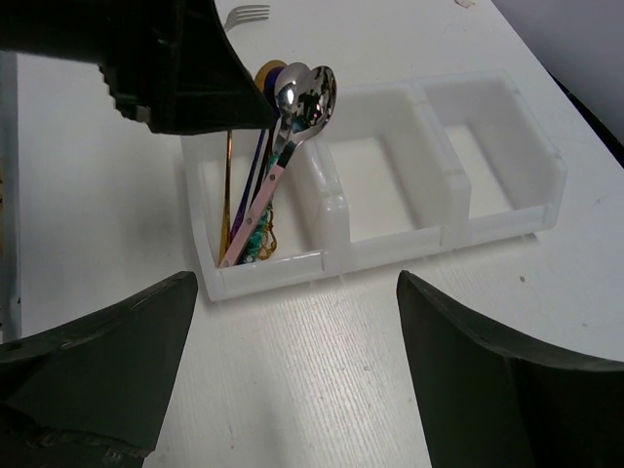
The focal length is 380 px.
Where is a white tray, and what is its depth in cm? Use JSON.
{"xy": [427, 166], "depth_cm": 38.2}
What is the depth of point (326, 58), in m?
0.522
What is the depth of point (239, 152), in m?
0.426
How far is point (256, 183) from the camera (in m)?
0.367
